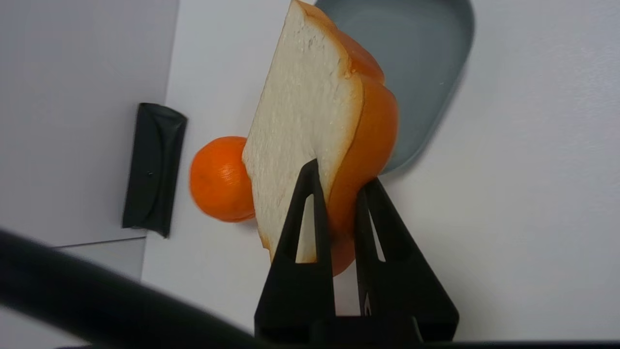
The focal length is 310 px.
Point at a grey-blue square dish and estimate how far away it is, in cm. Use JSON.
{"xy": [426, 58], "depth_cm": 21.2}
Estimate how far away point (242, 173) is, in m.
0.243
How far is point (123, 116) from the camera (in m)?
0.407
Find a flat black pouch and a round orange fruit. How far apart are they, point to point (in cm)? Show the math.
Flat black pouch: at (152, 170), depth ~ 40.7 cm
Round orange fruit: at (218, 180), depth ~ 24.0 cm
Offset across the image ~ 13.4 cm
Depth offset = 40.7 - 24.0 = 16.7 cm
Total distance = sqrt(offset across the image**2 + depth offset**2) = sqrt(13.4**2 + 16.7**2) = 21.4 cm
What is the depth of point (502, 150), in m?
0.183
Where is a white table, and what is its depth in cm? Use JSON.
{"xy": [533, 170], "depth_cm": 17.4}
